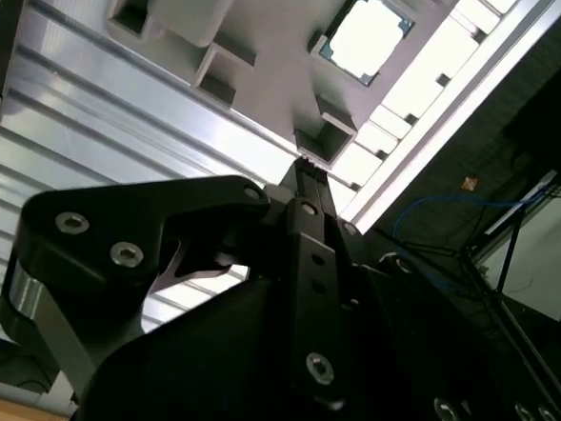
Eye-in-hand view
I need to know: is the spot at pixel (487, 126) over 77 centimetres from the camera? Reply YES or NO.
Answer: YES
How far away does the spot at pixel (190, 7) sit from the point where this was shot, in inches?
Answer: 6.0 inches
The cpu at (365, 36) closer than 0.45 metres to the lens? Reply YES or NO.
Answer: YES
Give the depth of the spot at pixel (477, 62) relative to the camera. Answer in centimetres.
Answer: 30.5 centimetres
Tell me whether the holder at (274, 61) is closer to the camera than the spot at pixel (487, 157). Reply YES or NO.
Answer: YES
